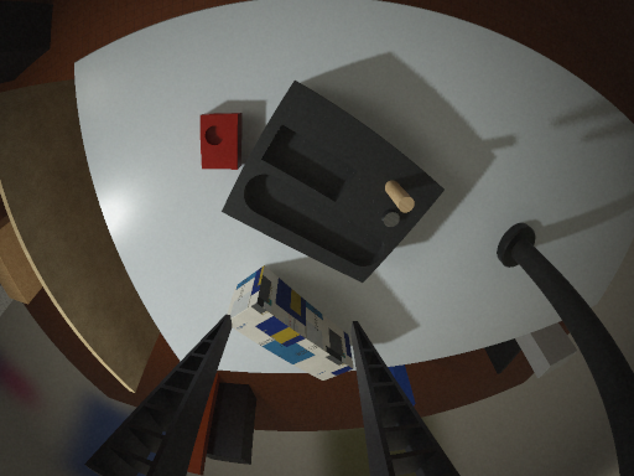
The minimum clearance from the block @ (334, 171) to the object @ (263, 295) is 3.4 in.
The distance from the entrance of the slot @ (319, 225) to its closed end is 0.5 in.
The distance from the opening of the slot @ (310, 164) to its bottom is 0.6 in.
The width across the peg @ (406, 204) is 0.6 in.
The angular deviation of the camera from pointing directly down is 32 deg.
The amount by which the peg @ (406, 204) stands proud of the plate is 1.8 in.
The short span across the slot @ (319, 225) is 1.8 in.
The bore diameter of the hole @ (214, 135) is 0.9 in.
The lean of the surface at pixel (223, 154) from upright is 90 deg.
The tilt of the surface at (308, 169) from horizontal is 0 deg.
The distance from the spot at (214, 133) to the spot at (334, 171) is 5.8 in.
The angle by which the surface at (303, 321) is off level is 90 deg.
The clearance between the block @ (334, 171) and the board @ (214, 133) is 0.3 in.
